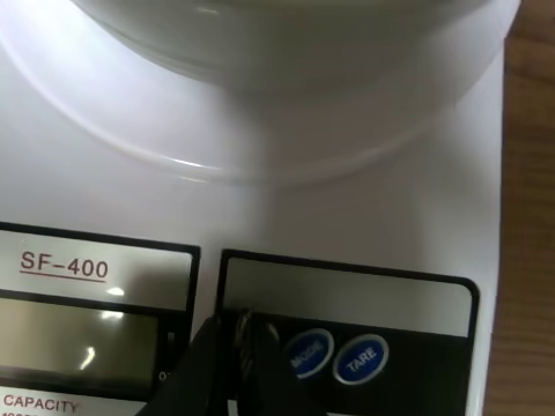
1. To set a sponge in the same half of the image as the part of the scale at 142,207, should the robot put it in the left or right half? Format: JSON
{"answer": "left"}
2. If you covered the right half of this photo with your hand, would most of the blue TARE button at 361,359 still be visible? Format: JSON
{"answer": "no"}
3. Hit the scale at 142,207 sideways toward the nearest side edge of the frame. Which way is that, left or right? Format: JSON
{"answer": "left"}
